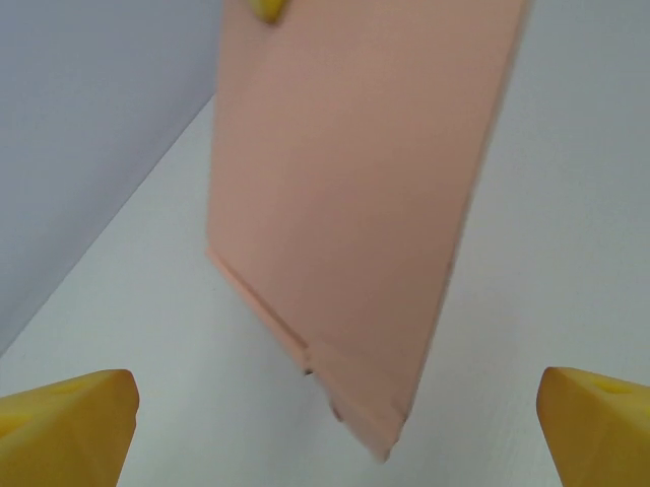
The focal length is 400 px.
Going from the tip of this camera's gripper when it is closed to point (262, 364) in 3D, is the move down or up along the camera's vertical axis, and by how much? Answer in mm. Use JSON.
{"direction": "down", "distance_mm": 54}

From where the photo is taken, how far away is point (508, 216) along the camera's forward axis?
0.902 ft

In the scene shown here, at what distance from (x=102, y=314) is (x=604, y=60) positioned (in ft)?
1.676

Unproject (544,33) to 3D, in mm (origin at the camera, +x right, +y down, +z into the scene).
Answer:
(207, -195, 366)

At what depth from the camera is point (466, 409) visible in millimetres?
218

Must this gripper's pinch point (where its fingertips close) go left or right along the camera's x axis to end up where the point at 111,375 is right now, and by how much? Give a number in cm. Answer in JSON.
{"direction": "left", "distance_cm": 4.7}

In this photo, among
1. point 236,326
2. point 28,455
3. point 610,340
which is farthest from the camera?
point 236,326

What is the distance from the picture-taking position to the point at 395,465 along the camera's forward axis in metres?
0.217

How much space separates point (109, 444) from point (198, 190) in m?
0.404

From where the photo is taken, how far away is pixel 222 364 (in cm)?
30.4

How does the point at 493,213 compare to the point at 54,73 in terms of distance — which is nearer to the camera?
the point at 493,213

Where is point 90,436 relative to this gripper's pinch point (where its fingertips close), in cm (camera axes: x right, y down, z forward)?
(-4.7, 0.3, -1.6)

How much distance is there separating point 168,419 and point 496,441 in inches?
8.94

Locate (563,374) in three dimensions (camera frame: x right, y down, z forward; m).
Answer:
(0.052, 0.028, 0.085)

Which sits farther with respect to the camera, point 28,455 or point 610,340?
point 610,340

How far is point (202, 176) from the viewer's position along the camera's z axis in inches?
18.66

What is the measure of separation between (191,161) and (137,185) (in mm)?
88

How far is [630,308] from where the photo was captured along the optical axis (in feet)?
0.700

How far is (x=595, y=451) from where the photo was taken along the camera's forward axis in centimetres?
7.5

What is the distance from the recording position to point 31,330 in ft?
1.436

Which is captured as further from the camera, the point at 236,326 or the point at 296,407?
the point at 236,326

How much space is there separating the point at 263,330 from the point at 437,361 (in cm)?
13.3

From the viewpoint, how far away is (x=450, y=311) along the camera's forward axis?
0.255 m

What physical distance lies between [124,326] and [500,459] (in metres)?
0.332

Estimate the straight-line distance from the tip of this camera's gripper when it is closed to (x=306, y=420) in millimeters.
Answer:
178

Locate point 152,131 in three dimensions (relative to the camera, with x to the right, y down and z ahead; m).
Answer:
(-0.250, -0.166, 0.586)

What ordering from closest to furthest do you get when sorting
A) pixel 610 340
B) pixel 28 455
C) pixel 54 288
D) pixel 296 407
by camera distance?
pixel 28 455, pixel 610 340, pixel 296 407, pixel 54 288
